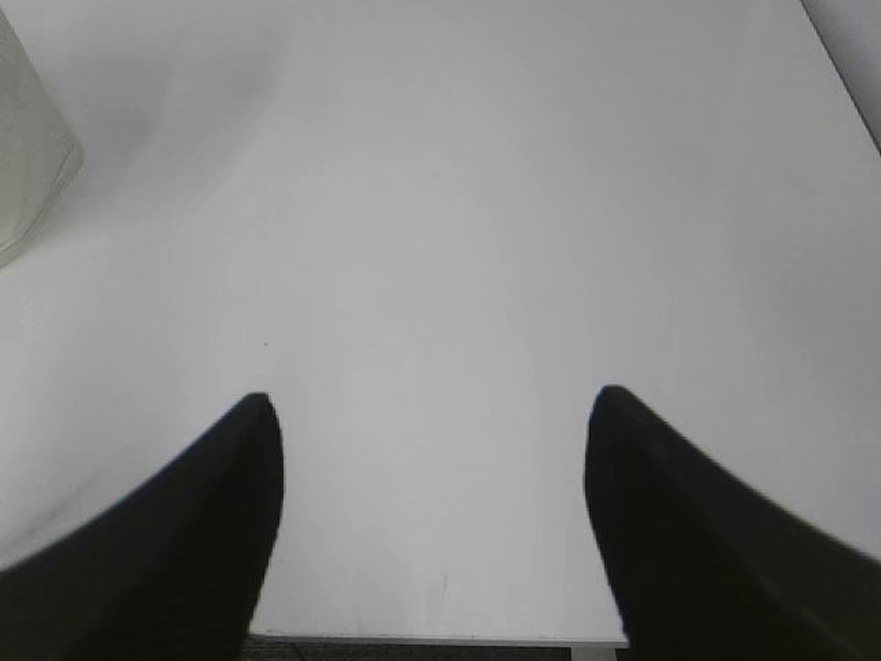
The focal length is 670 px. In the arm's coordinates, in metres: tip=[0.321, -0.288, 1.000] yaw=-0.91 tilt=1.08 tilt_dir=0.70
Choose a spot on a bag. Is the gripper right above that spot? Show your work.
Bag: at (28, 153)
Spot straight below the gripper: below the image
Gap right in the image: about -0.231 m
Gap up in the image: about 0.247 m
Image right, in the arm's axes = (cos(yaw), sin(yaw)) = (cos(-0.91), sin(-0.91)) = (0.614, -0.790)
Image up, in the arm's axes = (-sin(yaw), cos(yaw)) = (0.790, 0.614)
Move = gap right * image right + gap up * image up = -0.231 * (0.614, -0.790) + 0.247 * (0.790, 0.614) = (0.053, 0.334) m
Goal = tip + move = (0.321, -0.288) + (0.053, 0.334) = (0.374, 0.046) m
Distance to move = sqrt(0.053^2 + 0.334^2) = 0.338 m
Lined up (within 0.02 m)? 0.338 >= 0.02, so no
